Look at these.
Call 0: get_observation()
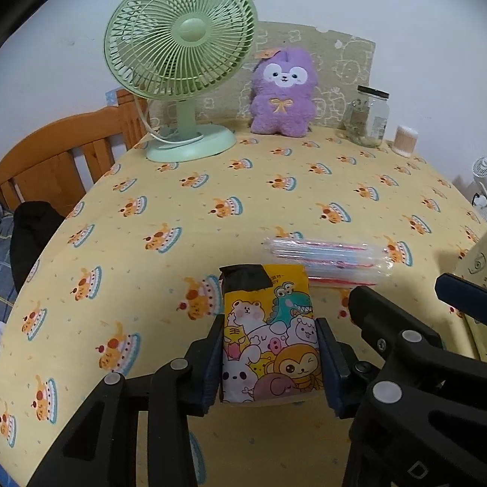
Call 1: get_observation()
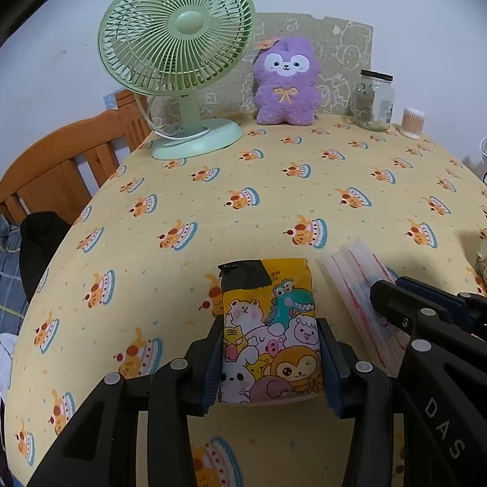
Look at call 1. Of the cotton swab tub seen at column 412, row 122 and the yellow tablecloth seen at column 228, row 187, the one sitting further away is the cotton swab tub.
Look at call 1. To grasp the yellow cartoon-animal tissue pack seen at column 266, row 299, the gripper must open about 4 cm.
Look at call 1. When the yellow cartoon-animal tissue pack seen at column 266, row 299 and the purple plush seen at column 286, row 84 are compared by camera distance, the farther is the purple plush.
